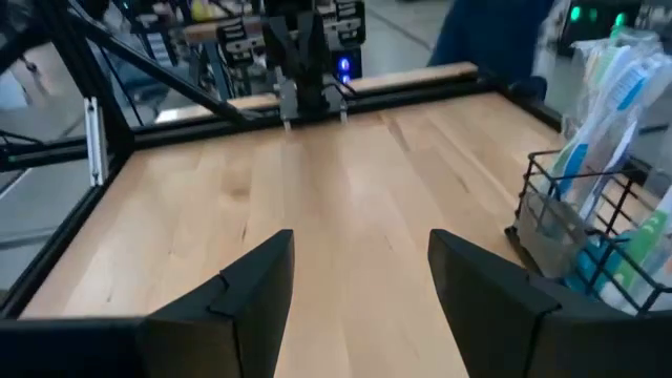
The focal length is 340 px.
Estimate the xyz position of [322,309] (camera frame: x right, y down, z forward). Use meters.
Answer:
(-0.011, 0.115, 0.317)

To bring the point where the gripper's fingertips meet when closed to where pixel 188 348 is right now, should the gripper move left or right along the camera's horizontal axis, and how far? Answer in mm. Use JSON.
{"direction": "left", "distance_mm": 29}

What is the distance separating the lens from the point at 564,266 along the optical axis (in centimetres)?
25.6

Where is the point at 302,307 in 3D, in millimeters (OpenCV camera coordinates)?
(-30, 114, 320)

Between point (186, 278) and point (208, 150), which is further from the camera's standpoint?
point (208, 150)

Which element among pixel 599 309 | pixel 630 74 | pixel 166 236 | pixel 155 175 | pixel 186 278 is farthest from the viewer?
pixel 155 175

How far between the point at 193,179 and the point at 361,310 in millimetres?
353

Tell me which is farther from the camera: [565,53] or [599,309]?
[565,53]

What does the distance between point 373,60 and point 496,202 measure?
3531mm

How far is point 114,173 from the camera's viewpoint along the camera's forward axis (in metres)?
0.575

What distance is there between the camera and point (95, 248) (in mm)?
425

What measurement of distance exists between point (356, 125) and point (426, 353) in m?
0.426

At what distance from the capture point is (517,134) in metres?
0.533

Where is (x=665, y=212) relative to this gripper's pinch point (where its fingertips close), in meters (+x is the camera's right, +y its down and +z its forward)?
(0.187, -0.002, 0.093)

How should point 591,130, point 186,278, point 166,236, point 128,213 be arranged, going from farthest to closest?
point 128,213, point 166,236, point 186,278, point 591,130

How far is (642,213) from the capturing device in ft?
1.207

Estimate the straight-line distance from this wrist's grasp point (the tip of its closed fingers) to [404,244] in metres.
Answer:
0.276

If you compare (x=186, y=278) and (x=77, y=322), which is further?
(x=186, y=278)

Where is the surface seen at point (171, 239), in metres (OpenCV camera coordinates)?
(-0.202, 0.067, 0.421)

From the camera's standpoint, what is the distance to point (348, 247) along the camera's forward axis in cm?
37.8

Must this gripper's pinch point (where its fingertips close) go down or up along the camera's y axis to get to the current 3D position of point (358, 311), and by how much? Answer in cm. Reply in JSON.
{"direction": "down", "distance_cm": 9.6}

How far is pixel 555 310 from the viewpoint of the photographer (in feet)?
0.198

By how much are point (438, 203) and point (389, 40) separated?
4.304 metres

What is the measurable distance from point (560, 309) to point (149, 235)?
46.4 cm

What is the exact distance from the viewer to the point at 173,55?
1857mm

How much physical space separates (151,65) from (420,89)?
49.1 centimetres

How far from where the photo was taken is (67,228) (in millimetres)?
455
